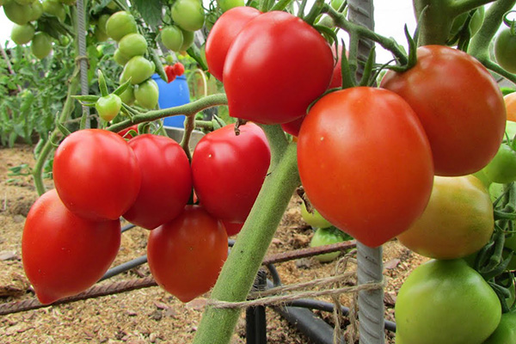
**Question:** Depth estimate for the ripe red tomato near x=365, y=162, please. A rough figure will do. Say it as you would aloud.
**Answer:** Thirty-two centimetres

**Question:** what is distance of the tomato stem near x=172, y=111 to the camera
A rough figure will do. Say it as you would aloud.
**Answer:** Forty-five centimetres

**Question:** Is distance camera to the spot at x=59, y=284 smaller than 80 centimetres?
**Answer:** Yes

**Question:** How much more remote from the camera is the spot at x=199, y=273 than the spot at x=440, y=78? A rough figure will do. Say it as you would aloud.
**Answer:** Fourteen centimetres

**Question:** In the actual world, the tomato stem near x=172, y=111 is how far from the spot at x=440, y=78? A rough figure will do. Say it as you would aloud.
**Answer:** Nineteen centimetres

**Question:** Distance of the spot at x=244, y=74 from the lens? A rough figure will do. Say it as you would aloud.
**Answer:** Thirty-four centimetres

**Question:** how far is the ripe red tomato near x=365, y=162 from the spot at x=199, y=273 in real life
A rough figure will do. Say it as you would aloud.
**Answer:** Twenty centimetres

